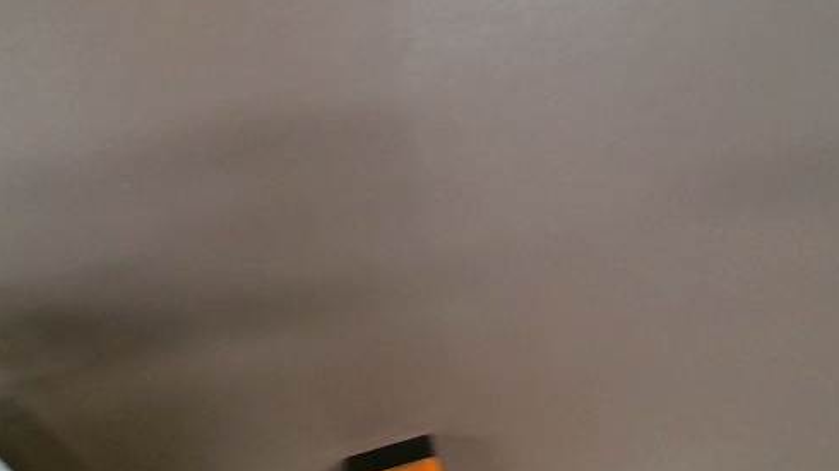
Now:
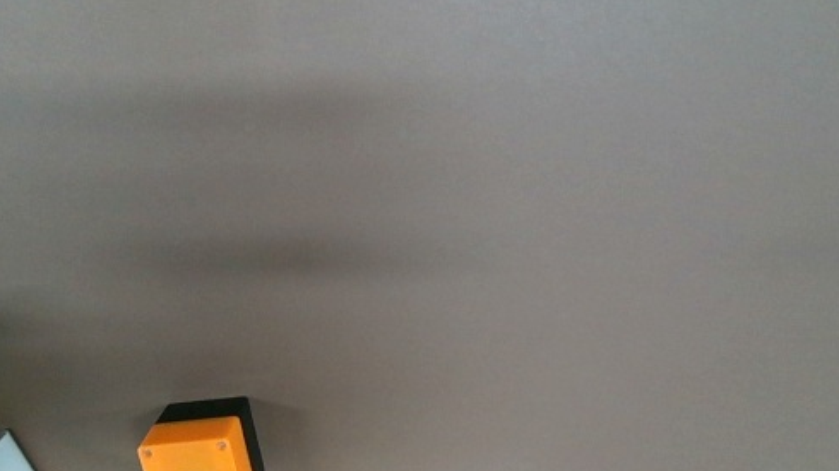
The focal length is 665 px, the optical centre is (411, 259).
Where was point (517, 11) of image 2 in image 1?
out of view
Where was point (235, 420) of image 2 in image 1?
[430, 462]
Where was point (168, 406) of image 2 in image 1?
[349, 460]
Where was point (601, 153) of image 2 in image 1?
[782, 102]
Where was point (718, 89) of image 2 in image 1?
out of view
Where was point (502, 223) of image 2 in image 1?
[685, 197]
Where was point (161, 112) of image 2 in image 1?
[307, 143]
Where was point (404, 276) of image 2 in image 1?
[587, 273]
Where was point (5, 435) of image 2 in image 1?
out of view
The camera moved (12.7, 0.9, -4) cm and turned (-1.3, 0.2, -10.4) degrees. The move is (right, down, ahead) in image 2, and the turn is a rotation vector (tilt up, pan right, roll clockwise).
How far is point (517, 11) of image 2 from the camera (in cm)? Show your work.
In image 1: out of view, so can't triangulate
Depth ~ 45.6 cm
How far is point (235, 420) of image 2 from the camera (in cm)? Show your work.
In image 1: (430, 462)
Lens distortion: small
Corrected for the turn = (430, 462) rotated by (1.3, -0.2, 10.4) degrees = (392, 446)
Disparity in x = 392 - 235 = 157 px
Pixels from centre = 392 - 411 = -19 px
Depth = (focal length * move right - pixels from centre * move ahead) / disparity = (665 * 12.7 - (-19) * (-4)) / 157 = (8445.5 - 76) / 157 = 8369.5 / 157 = 53.3 cm
